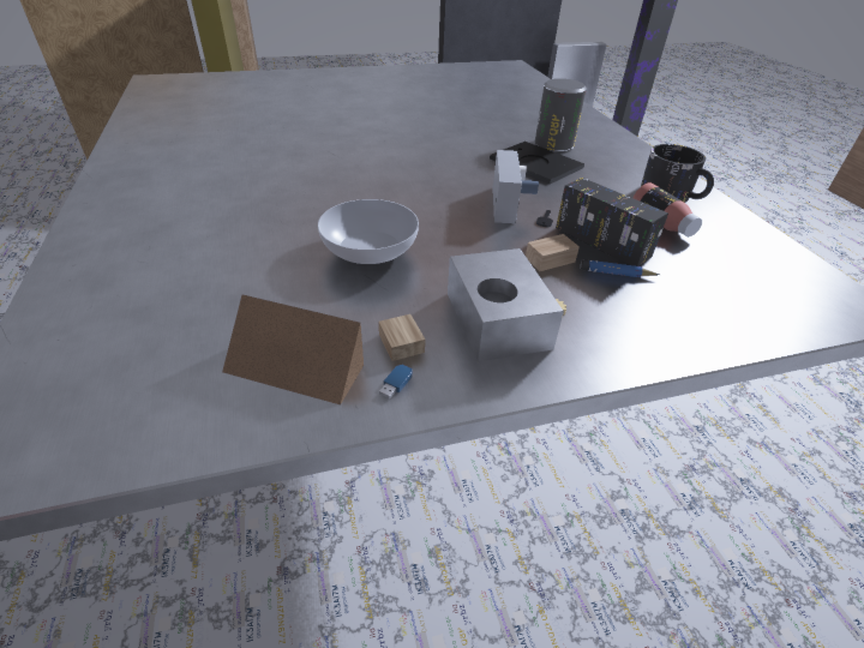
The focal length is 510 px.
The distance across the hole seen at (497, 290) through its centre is 4 cm.
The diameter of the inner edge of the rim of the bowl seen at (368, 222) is 12 cm.
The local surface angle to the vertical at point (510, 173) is 90°.
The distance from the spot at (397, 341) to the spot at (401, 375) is 4 cm.
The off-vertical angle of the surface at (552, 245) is 90°.
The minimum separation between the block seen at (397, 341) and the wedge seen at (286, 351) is 3 cm.
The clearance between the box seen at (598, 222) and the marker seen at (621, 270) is 1 cm.
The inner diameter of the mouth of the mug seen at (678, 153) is 7 cm.
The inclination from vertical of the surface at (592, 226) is 0°.
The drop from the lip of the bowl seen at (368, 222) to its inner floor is 4 cm.
